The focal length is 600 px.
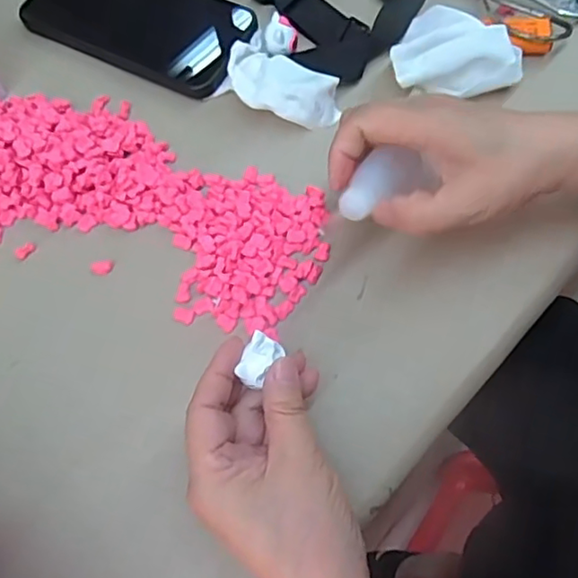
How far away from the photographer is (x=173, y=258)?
1.214 ft

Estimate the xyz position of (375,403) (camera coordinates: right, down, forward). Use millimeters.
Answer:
(48, 64, 329)

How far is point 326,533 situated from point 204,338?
137 millimetres

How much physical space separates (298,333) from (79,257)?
14.7 centimetres

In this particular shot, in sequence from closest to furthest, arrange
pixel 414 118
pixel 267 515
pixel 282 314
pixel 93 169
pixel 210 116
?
pixel 267 515, pixel 414 118, pixel 282 314, pixel 93 169, pixel 210 116

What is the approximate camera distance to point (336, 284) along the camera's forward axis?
35.8cm

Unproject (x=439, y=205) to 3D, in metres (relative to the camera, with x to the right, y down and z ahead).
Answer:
(0.074, -0.040, 0.295)

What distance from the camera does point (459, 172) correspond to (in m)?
0.297

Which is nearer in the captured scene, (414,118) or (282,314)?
(414,118)

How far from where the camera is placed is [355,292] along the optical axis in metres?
0.356

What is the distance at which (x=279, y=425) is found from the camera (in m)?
0.274

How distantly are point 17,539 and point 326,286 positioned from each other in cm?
21.3

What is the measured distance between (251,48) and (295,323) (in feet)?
0.630

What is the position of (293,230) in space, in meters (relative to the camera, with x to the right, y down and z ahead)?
(0.003, -0.035, 0.368)

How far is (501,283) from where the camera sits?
0.347m

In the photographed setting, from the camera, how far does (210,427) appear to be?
273 mm

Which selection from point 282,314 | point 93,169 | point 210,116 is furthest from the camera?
point 210,116

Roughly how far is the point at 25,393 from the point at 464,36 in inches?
13.56

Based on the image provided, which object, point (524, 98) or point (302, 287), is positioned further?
point (524, 98)

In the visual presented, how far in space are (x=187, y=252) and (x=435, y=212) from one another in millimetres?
153

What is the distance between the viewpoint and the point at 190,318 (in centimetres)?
35.3

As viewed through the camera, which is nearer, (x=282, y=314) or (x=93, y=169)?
(x=282, y=314)

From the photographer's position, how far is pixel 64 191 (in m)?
0.384
